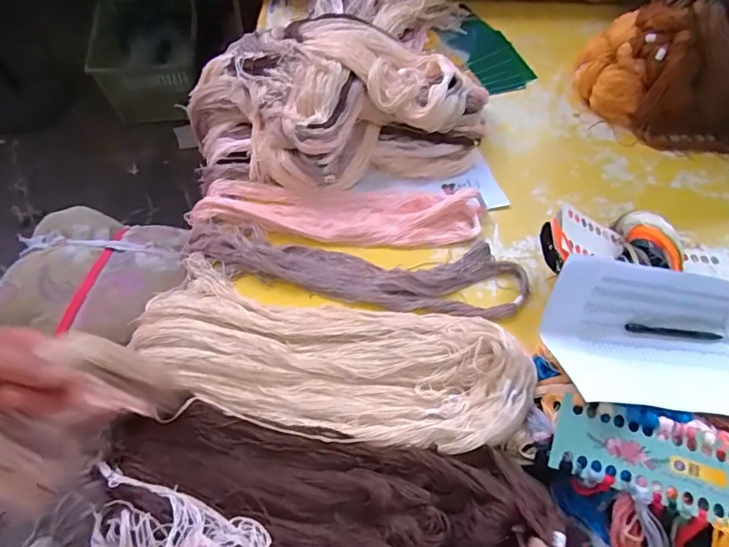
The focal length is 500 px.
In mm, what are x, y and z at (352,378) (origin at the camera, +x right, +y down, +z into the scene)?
(-14, 118, 563)

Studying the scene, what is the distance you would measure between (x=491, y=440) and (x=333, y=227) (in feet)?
1.12

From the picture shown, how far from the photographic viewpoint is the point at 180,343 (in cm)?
55.2

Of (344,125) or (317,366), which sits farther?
(344,125)

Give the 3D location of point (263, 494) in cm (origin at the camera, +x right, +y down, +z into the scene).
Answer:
(-10.0, 21.9, 49.6)

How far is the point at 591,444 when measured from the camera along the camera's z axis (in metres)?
0.49

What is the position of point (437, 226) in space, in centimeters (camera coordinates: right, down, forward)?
(10.4, -6.7, 71.1)

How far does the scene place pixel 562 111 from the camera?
0.89 m

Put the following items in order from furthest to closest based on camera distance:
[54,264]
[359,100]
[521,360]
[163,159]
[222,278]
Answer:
[163,159], [54,264], [359,100], [222,278], [521,360]

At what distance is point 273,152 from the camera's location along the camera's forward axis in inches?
27.39

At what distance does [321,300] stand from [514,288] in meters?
0.26

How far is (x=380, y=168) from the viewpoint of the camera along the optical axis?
750 mm

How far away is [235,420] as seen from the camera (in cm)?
52.3

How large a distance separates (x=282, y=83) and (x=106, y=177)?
1050mm

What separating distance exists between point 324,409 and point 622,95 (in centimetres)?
71.7

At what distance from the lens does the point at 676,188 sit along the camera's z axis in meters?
0.80

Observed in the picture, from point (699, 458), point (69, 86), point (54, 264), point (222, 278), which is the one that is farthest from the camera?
point (69, 86)

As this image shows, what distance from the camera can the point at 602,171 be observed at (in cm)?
80.8

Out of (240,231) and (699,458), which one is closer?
(699,458)

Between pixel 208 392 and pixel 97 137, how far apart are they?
1.33 meters

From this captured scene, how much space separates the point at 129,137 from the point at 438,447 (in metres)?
1.45

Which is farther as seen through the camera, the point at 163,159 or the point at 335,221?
the point at 163,159

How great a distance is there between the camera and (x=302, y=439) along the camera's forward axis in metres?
0.52
